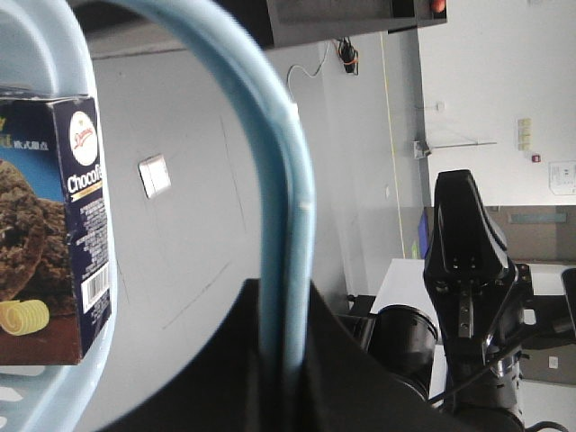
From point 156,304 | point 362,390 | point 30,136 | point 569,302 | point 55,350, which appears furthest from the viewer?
point 156,304

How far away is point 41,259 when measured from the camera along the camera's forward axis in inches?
8.62

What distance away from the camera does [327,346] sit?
8.9 cm

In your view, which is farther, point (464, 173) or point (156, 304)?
point (156, 304)

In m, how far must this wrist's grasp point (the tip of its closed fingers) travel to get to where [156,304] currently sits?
1.406

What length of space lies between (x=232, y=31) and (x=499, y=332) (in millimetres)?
308

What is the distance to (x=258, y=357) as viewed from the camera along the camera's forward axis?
9.1 cm

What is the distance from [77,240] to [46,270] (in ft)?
0.066

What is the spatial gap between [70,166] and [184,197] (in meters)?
1.347

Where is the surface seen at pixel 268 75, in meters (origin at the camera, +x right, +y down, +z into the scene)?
(-0.001, -0.022, 0.078)

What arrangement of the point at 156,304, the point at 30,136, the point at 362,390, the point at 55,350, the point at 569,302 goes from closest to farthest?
1. the point at 362,390
2. the point at 30,136
3. the point at 55,350
4. the point at 569,302
5. the point at 156,304

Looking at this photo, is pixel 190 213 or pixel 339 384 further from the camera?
pixel 190 213

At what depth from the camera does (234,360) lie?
81 millimetres

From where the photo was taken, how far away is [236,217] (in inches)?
71.17

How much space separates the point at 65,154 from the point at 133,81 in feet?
3.978

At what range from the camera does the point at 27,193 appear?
0.692 feet

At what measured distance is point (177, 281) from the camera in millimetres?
1524

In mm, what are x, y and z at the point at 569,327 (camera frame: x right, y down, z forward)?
(190, 83, 290)

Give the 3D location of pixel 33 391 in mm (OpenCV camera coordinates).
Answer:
(-130, 103, 240)

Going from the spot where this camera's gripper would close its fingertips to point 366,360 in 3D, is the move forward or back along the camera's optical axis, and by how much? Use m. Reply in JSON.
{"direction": "back", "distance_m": 0.037}

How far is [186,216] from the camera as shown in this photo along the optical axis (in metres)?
1.547

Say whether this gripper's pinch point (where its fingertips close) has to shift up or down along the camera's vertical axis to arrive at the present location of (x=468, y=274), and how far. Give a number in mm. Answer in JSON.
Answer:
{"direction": "down", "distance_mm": 25}

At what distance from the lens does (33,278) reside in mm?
219

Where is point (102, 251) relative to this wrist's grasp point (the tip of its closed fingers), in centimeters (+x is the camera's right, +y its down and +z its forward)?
(-9.3, -0.2, 11.7)

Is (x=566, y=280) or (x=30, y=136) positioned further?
(x=566, y=280)

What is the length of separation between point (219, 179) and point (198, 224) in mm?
203
